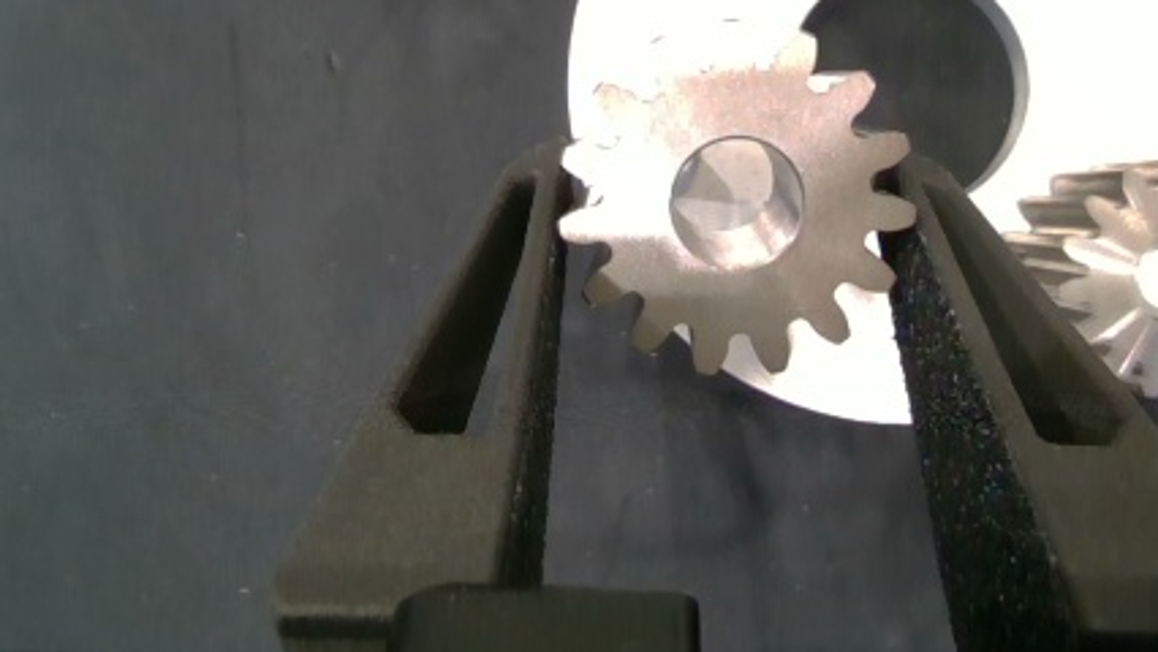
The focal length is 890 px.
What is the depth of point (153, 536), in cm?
18.1
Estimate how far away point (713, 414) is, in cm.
18.5
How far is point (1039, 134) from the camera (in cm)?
18.1
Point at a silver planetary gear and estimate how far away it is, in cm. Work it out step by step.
Location: (765, 259)
Opposite edges: (699, 68), (785, 363)
Span in pixels = √((785 − 699)² + (363 − 68)²) = 307 px
Physical span ≈ 3.6 cm
Distance from the camera = focal length × physical span ÷ span in pixels = 890 × 3.6 ÷ 307 = 10.4 cm
